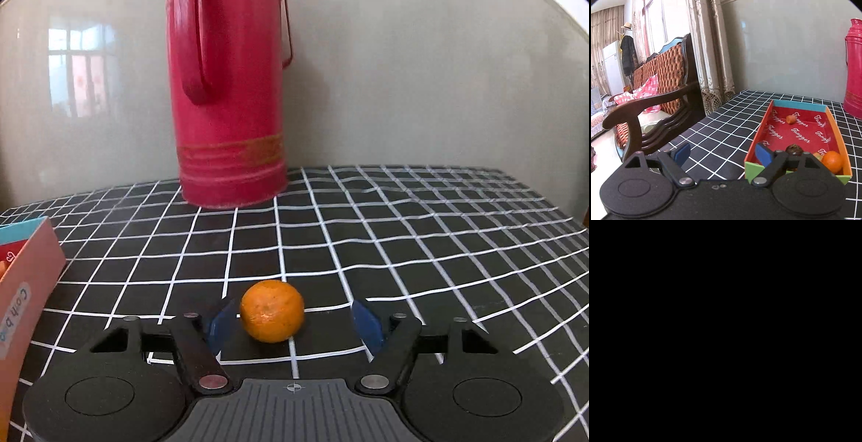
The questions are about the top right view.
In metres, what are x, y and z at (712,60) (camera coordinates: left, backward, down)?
(0.054, -0.566, -0.264)

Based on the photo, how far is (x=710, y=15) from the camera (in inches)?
18.96

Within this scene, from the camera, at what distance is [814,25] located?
31.8 cm

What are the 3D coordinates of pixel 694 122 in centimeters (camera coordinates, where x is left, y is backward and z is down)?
(17.9, -75.8, 4.5)

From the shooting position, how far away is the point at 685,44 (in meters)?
0.635

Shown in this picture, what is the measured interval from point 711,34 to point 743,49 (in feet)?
0.599

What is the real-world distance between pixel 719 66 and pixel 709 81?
0.093m

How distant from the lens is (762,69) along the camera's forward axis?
0.571m

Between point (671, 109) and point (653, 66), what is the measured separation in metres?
0.552

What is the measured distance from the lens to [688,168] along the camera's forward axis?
232mm

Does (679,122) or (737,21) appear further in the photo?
(679,122)

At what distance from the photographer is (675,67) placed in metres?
0.733

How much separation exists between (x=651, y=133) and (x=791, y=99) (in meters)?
0.695

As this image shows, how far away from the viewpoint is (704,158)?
0.827 feet

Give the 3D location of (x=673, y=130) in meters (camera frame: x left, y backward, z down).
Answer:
(0.279, -0.649, 0.084)

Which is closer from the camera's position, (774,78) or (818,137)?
(818,137)

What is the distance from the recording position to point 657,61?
91.9 cm

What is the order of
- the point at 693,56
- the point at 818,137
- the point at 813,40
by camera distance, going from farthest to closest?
the point at 693,56
the point at 813,40
the point at 818,137

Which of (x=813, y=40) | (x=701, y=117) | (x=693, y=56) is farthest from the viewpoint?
(x=701, y=117)

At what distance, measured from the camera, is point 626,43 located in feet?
4.269

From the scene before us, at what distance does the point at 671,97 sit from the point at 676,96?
3.1cm

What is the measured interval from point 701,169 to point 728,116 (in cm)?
21.8
